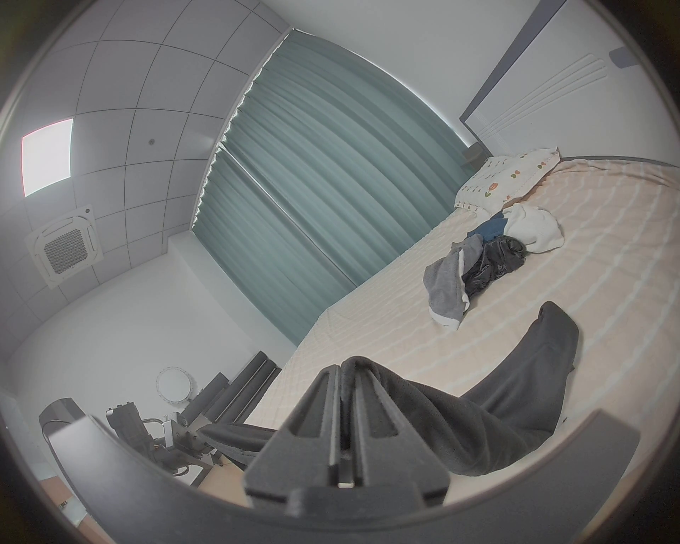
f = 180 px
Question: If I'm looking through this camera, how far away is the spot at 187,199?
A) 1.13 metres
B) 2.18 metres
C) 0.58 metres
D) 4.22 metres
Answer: B)

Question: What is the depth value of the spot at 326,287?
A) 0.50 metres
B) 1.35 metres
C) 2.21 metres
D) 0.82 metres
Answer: C)

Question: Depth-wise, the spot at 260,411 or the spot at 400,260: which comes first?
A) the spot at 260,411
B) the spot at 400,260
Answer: A)

